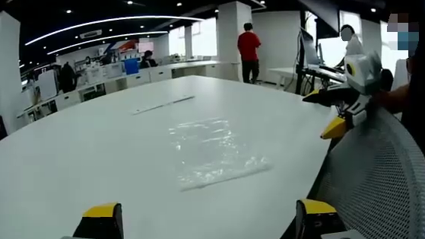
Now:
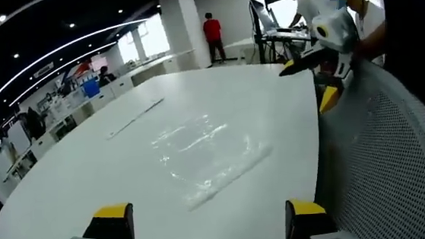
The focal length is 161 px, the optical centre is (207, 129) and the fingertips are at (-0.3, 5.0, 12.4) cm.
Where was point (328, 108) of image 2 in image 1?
[333, 137]
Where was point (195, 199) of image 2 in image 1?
[191, 183]
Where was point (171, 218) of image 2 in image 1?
[163, 193]
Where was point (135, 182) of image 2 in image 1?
[144, 156]
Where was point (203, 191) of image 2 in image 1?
[199, 180]
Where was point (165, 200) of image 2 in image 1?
[164, 178]
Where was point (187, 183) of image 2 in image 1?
[188, 170]
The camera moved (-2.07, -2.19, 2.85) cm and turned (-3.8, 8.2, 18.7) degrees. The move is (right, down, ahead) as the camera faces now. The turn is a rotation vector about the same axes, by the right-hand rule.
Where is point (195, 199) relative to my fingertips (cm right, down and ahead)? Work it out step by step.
In image 1: (191, 183)
Lens distortion: small
With the camera's turn undone = (191, 183) rotated by (3.8, -8.2, -18.7) degrees = (185, 178)
Disparity in y = 178 − 199 = -21 px
Pixels from centre = 178 − 129 = 49 px
Depth = (focal length × move down − pixels from centre × move ahead) ÷ disparity = (161 × (-2.19) − 49 × 2.85) ÷ (-21) = (-352.59 − 139.65) ÷ (-21) = -492.24 ÷ (-21) = 23.4 cm
Right of the camera ≈ -1.8 cm
Down from the camera ≈ 10.9 cm
Offset = (right, down, depth) − fingertips = (-1.8, 10.9, 23.4) − (-0.3, 5.0, 12.4) = (-1.5, 5.9, 11.0) cm
If I closed now, would that point be between the fingertips? no
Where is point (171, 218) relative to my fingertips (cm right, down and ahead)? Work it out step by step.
In image 1: (163, 193)
Lens distortion: too large to triangulate
Depth ≈ 21.1 cm
Right of the camera ≈ -5.4 cm
Down from the camera ≈ 13.4 cm
Offset = (right, down, depth) − fingertips = (-5.4, 13.4, 21.1) − (-0.3, 5.0, 12.4) = (-5.1, 8.4, 8.7) cm
If I closed now, would that point be between the fingertips? no
